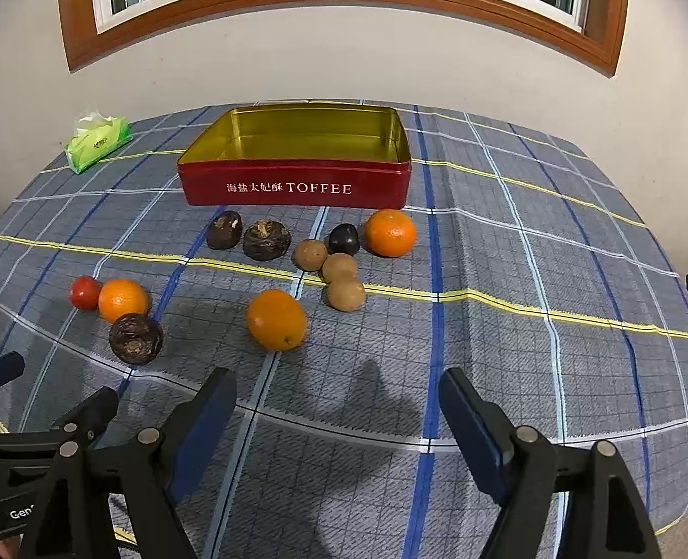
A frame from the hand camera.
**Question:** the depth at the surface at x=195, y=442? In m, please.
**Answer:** About 0.07 metres.

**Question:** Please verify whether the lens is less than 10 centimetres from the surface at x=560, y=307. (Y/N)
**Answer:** N.

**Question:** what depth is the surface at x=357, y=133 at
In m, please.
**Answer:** About 0.38 metres.

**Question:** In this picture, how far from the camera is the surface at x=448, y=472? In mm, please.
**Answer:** About 142 millimetres.

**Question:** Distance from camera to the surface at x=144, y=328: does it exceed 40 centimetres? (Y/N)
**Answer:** N.

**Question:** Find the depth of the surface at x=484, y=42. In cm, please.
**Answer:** About 49 centimetres.

